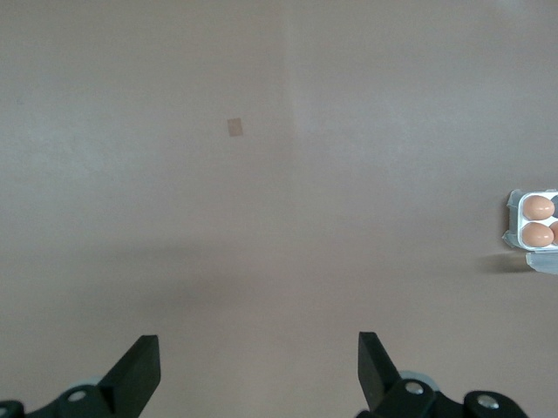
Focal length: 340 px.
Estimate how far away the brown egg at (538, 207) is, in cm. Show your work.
Actual size ≈ 3.9 cm
Edges: (538, 196), (538, 219)
Size in pixels = 219 − 196 = 23 px
Depth = focal length × actual size ÷ size in pixels = 340 × 3.9 ÷ 23 = 57.7 cm
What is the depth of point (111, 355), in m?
0.62
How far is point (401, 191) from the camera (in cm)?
59.0
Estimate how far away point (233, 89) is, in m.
0.57
